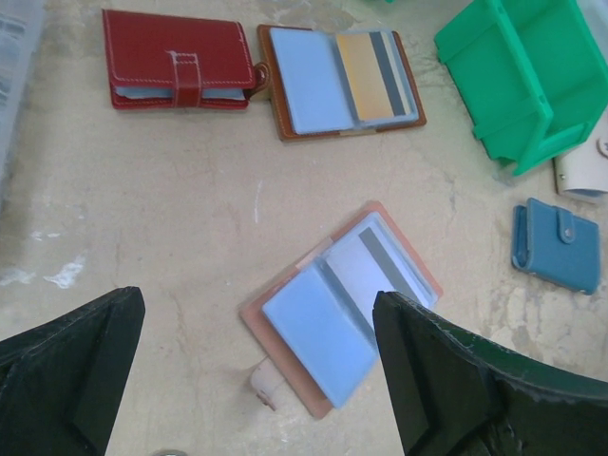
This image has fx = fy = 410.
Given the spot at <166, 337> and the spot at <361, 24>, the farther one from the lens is the spot at <361, 24>.
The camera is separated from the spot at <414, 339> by 11.0 cm.
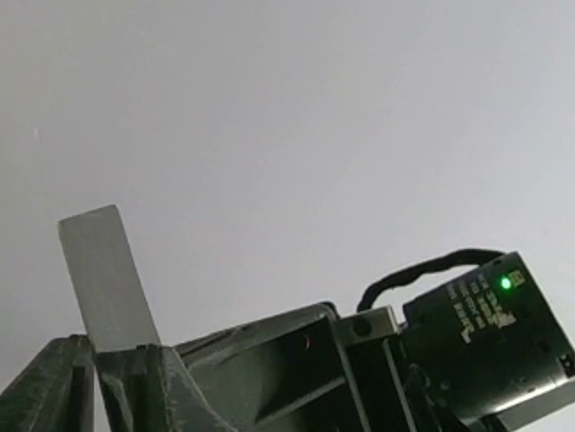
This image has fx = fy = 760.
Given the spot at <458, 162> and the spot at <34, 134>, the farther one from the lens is the spot at <458, 162>.
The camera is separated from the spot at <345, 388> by 25.0 cm.
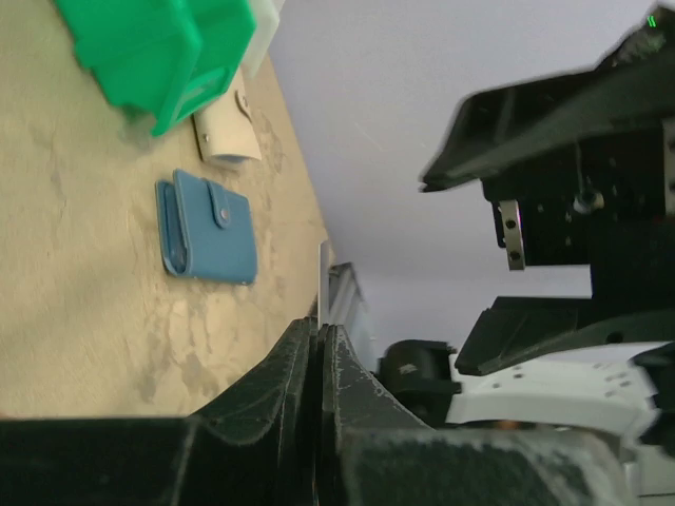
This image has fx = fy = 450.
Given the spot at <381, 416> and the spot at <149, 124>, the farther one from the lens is the spot at <149, 124>.
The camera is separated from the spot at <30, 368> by 20.4 cm.
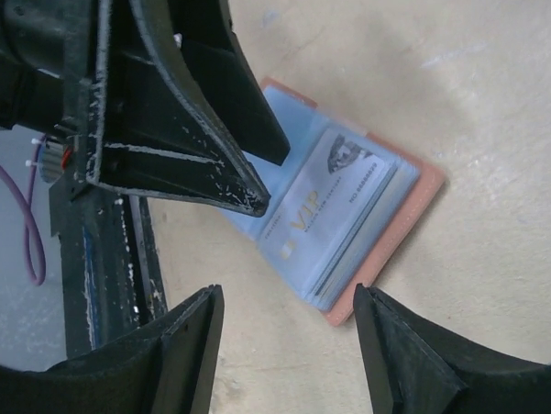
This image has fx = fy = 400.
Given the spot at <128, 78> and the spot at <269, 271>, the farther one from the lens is the spot at <269, 271>.
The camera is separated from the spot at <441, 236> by 20.5 cm.
